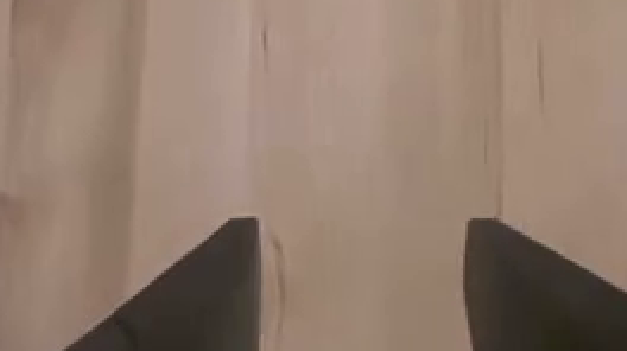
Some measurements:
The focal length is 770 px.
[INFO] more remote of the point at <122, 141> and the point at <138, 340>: the point at <122, 141>
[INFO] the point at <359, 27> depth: 288 mm
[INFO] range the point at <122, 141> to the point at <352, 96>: 88 mm
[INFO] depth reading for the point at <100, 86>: 291 mm
